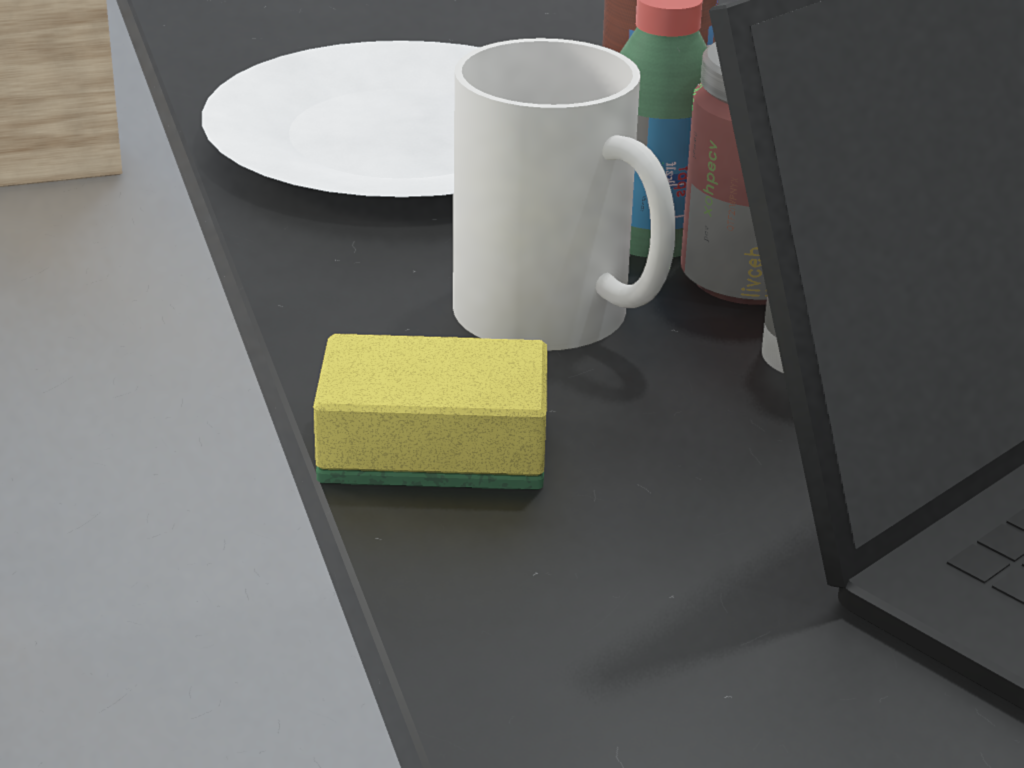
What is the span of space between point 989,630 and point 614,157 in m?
0.256

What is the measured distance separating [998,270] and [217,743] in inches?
56.33

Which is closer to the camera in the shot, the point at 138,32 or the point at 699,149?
the point at 699,149

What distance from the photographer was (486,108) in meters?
0.774

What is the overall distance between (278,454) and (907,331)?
184.8 centimetres

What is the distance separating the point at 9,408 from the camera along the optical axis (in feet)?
8.367

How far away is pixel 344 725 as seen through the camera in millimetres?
2015

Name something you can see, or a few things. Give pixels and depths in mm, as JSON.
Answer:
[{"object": "sponge", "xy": [431, 412], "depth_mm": 711}]

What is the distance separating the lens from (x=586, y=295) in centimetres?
81.4

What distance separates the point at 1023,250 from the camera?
0.723 m

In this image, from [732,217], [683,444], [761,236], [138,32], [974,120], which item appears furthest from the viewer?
[138,32]

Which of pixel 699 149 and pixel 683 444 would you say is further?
pixel 699 149

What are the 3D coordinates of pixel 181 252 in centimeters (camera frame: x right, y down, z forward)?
(-52.1, -20.7, 295.9)

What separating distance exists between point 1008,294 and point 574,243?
18.4 cm

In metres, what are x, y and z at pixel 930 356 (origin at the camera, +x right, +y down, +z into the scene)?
(0.153, -0.010, 0.688)

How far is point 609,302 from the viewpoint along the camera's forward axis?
82.6 centimetres

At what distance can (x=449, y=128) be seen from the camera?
102.0 cm

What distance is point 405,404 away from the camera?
713mm
